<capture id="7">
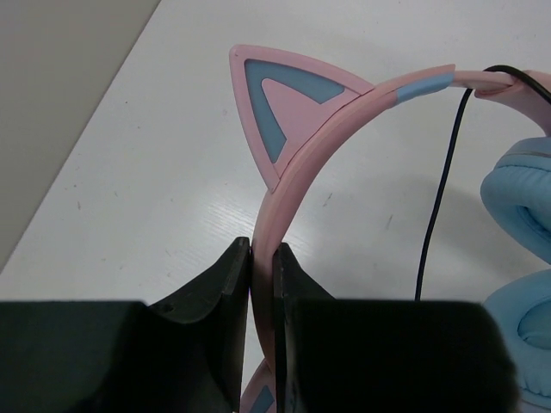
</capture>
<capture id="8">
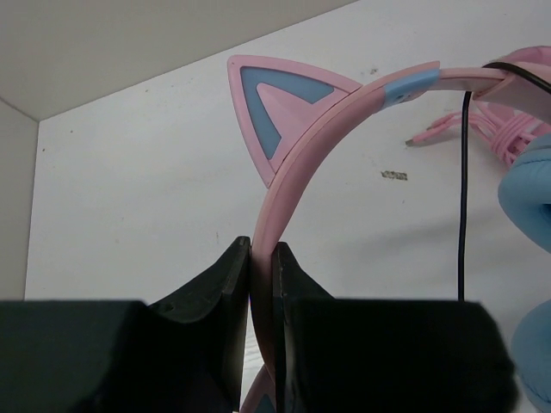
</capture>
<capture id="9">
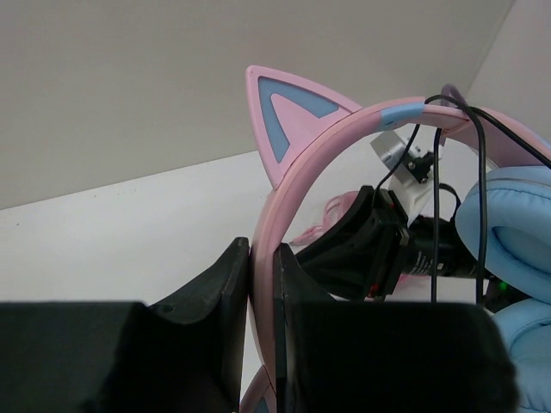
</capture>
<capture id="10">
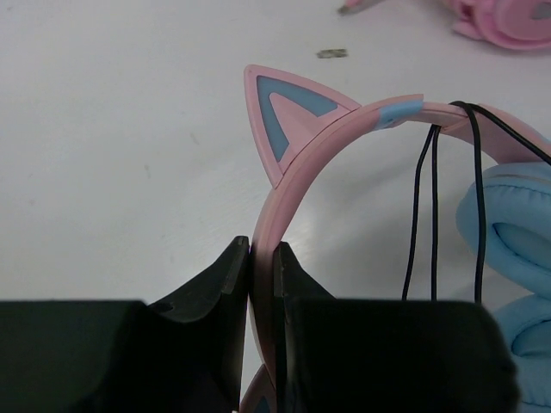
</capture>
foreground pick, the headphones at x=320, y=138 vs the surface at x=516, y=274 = the headphones at x=320, y=138
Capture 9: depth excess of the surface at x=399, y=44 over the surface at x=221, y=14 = 168mm
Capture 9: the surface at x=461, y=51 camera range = 791mm
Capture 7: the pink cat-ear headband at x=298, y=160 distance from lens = 121mm
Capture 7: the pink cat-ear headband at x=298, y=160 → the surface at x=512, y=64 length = 346mm
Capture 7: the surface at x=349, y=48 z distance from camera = 373mm
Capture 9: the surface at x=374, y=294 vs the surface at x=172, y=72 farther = the surface at x=172, y=72
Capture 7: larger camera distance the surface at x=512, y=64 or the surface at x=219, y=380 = the surface at x=512, y=64
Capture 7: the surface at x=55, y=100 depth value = 367mm
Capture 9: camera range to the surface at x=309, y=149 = 136mm
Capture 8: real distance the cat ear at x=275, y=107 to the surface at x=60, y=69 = 558mm
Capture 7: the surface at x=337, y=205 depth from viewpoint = 345mm
